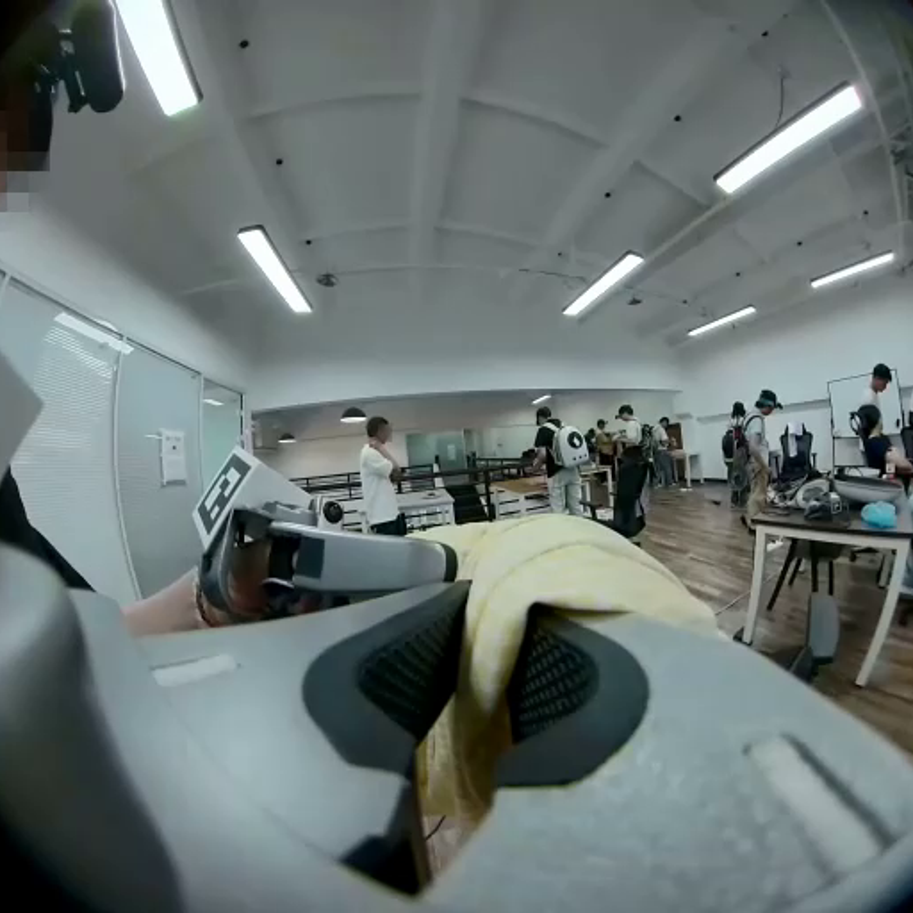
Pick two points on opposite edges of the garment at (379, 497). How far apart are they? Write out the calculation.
Real size ≈ 60.6 cm
Endpoints: (375, 449), (382, 524)
Size in the image = √((382 − 375)² + (524 − 449)²) = 75 px
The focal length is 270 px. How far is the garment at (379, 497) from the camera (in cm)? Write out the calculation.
Distance from the camera = focal length × real size ÷ size in the image = 270 × 60.6 ÷ 75 = 218.2 cm
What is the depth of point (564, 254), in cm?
293.2
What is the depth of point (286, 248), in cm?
217.9
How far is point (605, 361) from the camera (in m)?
4.500
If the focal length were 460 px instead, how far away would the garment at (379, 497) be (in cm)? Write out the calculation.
Distance from the camera = focal length × real size ÷ size in the image = 460 × 60.6 ÷ 75 = 371.7 cm
